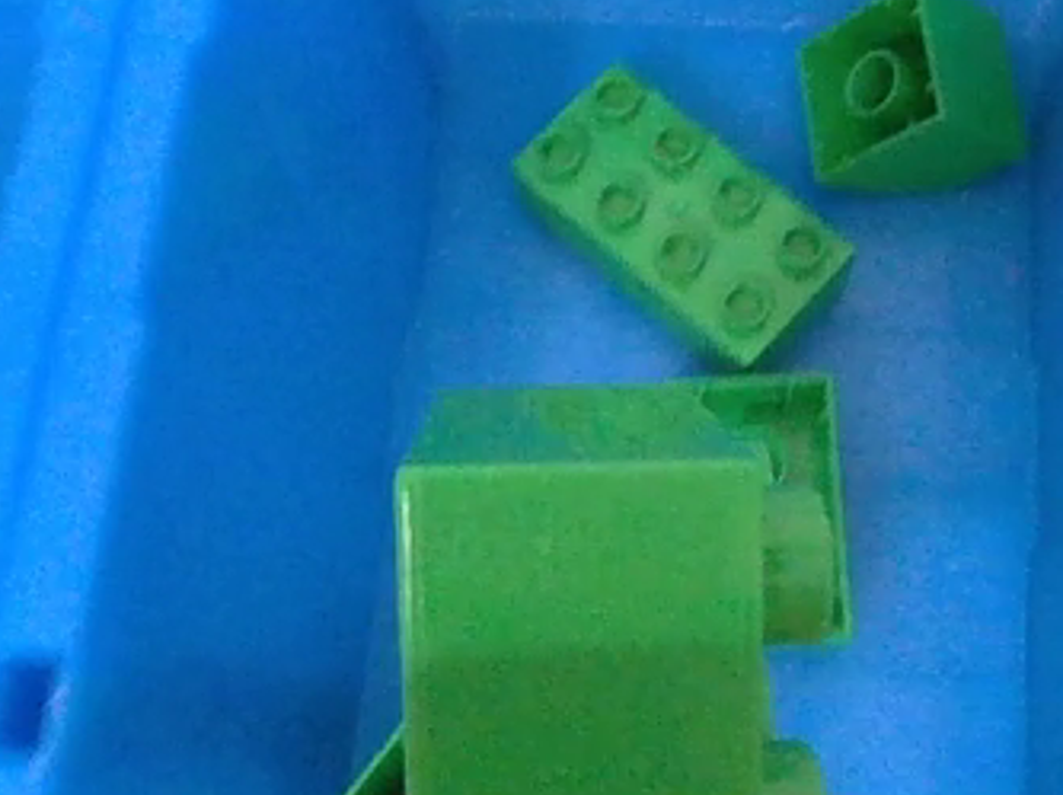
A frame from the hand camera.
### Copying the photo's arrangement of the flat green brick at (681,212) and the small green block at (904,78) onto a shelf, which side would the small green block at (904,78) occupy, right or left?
right

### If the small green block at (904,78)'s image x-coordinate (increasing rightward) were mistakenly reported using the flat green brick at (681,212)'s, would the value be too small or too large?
too small

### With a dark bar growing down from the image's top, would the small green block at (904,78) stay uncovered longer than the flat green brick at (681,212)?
no

